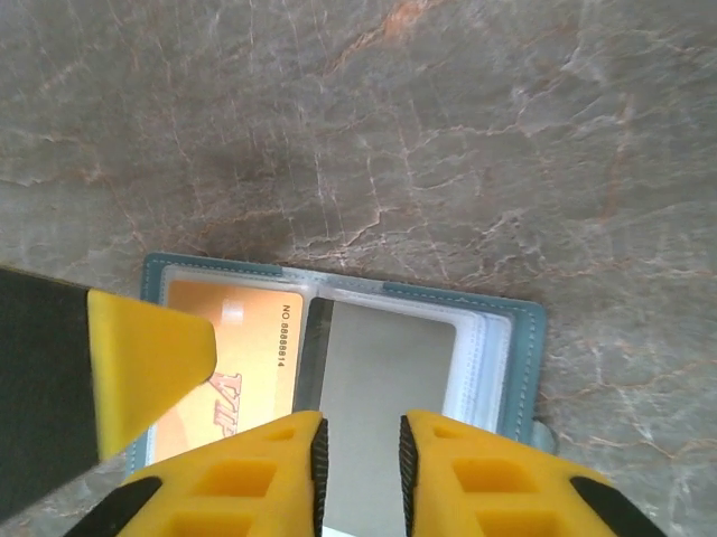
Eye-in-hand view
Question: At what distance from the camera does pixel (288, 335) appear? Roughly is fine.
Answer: Looks like 0.17 m.

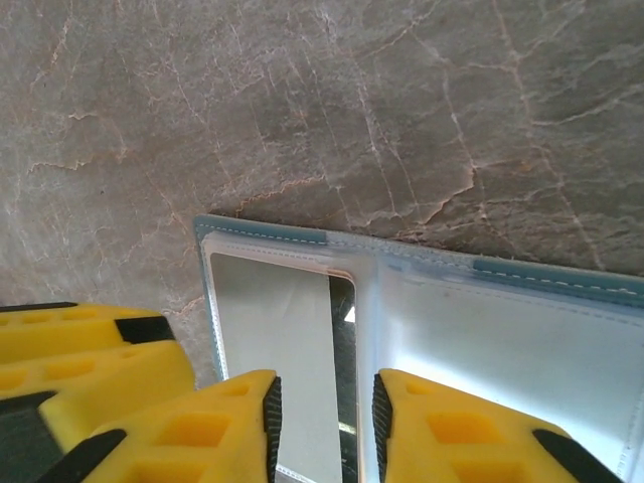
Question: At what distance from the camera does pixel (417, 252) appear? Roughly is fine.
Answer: Looks like 0.10 m.

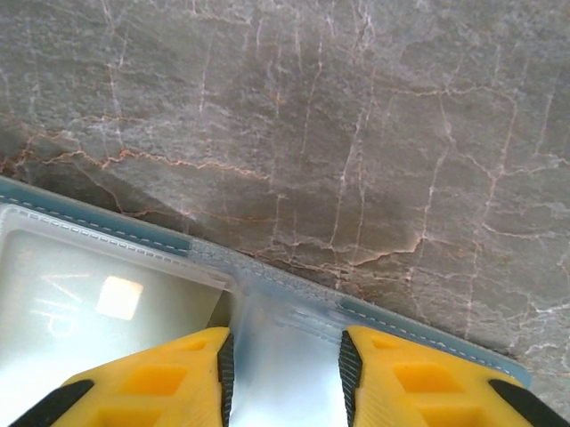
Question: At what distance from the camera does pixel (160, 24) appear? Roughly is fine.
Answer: Looks like 0.08 m.

